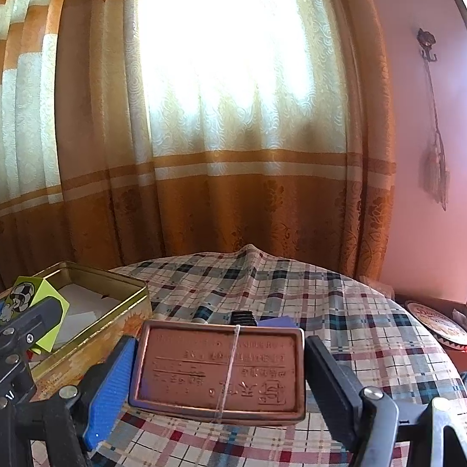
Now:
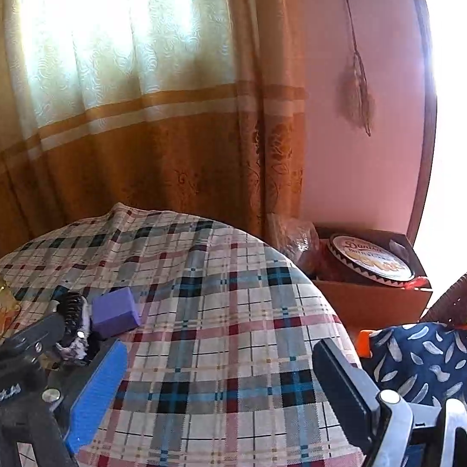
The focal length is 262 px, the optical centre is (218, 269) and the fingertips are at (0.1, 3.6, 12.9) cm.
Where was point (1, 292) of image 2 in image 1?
[143, 300]
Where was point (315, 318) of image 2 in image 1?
[431, 349]
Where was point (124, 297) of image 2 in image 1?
[289, 323]
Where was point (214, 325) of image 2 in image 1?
[363, 350]
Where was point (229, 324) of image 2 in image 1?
[375, 350]
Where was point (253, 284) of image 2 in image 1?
[385, 324]
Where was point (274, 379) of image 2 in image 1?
[414, 386]
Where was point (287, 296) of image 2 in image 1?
[411, 334]
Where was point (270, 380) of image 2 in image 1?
[411, 387]
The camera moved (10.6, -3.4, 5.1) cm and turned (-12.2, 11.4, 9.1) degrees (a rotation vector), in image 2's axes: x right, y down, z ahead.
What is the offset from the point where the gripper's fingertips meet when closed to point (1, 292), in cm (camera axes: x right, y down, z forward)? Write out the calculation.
Match in image 1: (143, 300)
Lens distortion: too large to triangulate
Estimated depth ~ 21.5 cm
Right of the camera ~ -24.2 cm
Down from the camera ~ 2.6 cm
Offset = (right, down, depth) - fingertips = (-24.2, 2.6, 21.5) - (0.1, 3.6, 12.9) = (-24.3, -1.0, 8.6) cm
Would closing now pinch that exact spot? no
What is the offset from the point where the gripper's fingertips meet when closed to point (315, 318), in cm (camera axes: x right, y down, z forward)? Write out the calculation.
Match in image 1: (431, 349)
Lens distortion: too large to triangulate
Estimated depth ~ 18.6 cm
Right of the camera ~ 7.3 cm
Down from the camera ~ 3.7 cm
Offset = (right, down, depth) - fingertips = (7.3, 3.7, 18.6) - (0.1, 3.6, 12.9) = (7.2, 0.1, 5.7) cm
Would closing now pinch that exact spot? no
